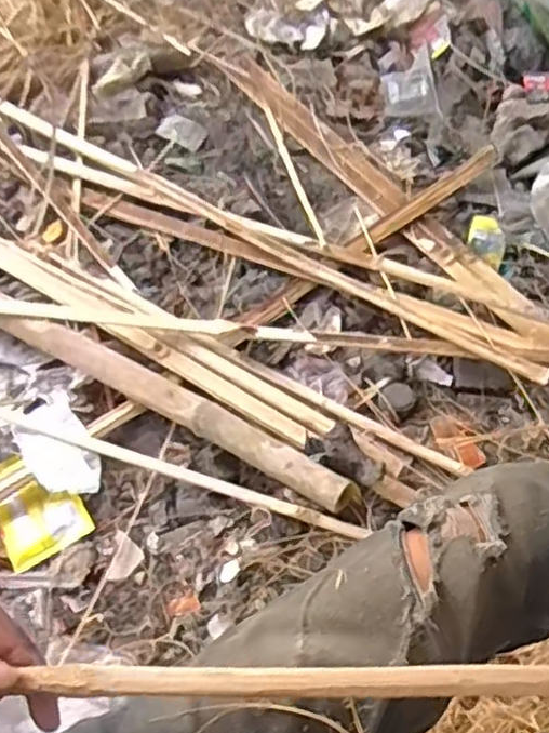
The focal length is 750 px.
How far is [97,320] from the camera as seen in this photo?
1.00m

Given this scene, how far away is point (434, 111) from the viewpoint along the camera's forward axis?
1254 millimetres

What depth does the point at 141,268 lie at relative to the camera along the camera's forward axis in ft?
3.67

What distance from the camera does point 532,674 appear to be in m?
0.30

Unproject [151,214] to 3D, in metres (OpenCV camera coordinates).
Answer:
(-0.161, -0.195, 1.151)

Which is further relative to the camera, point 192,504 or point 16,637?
point 192,504

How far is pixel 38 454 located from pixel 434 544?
60.0 centimetres

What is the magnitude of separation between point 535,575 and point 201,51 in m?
1.05

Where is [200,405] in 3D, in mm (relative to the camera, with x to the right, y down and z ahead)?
(-83, 54, 909)

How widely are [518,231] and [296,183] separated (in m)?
0.33

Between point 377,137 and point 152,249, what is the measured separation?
1.293 feet

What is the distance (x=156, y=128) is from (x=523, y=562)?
954 mm

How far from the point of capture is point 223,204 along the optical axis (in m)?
1.16

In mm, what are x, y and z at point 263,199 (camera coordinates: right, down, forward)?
(-7, -224, 1165)

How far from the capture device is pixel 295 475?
859mm

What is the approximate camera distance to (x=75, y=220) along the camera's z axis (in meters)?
1.16

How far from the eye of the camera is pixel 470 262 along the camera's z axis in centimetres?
107.0

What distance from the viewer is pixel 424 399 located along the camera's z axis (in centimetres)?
95.0

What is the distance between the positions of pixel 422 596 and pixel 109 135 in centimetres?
96.7
